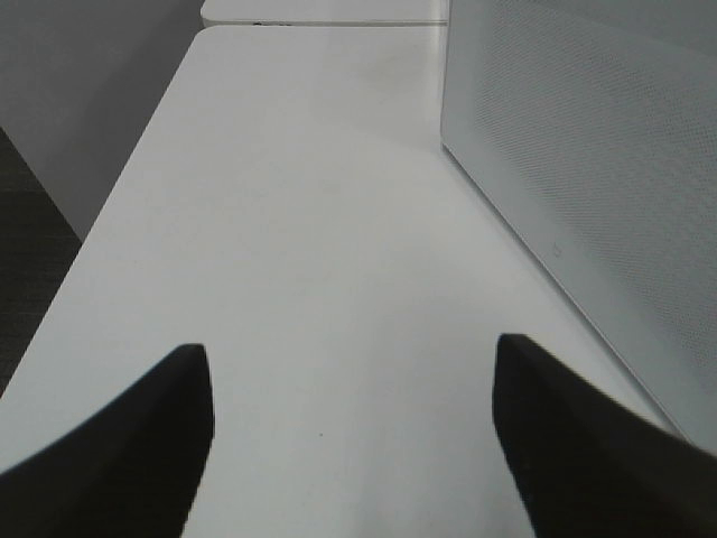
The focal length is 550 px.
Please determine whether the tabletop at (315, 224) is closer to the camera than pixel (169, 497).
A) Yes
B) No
B
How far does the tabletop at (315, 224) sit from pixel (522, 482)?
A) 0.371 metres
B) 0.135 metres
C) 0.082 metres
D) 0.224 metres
A
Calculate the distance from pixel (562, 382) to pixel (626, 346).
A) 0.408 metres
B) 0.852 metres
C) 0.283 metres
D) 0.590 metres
C
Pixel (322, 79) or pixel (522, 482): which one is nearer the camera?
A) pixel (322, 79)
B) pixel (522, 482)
B
